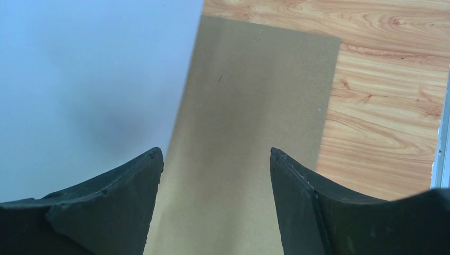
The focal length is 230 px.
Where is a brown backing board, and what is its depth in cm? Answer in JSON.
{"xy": [258, 84], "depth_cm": 35.4}
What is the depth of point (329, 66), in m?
0.345
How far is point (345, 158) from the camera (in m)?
0.334
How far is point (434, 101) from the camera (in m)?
0.329
